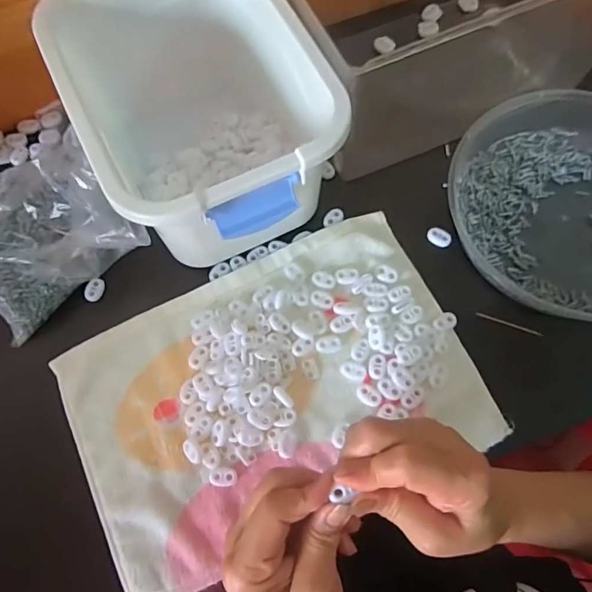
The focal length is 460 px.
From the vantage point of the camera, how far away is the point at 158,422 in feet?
1.24

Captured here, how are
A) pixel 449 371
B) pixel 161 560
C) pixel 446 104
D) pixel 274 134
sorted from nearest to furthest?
1. pixel 161 560
2. pixel 449 371
3. pixel 274 134
4. pixel 446 104

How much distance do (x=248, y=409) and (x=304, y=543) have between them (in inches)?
5.49

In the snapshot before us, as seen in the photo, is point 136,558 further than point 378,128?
No

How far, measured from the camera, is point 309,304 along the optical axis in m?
0.42

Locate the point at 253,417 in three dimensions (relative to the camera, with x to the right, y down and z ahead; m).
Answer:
(-0.035, 0.103, 0.366)

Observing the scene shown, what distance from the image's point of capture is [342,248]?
0.44 m

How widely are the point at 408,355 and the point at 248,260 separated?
0.17m

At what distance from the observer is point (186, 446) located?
14.25 inches

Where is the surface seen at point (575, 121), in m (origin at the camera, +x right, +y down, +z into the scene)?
(0.284, -0.171, 0.497)

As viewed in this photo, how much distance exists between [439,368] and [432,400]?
2.9 centimetres

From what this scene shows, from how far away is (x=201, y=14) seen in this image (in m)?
0.47

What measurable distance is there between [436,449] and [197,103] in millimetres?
420

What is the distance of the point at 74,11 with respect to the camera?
42.9 cm

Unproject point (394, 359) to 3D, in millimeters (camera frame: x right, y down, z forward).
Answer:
(85, 58, 392)

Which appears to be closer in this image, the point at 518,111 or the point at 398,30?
the point at 518,111

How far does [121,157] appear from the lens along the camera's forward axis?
0.48 meters

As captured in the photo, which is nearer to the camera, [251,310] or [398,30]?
[251,310]

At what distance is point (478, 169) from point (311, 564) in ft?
1.31

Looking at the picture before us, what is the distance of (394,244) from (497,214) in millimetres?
106

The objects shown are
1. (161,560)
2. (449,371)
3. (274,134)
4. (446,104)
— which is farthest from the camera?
(446,104)

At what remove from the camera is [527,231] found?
45.1 centimetres

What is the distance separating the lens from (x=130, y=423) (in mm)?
377
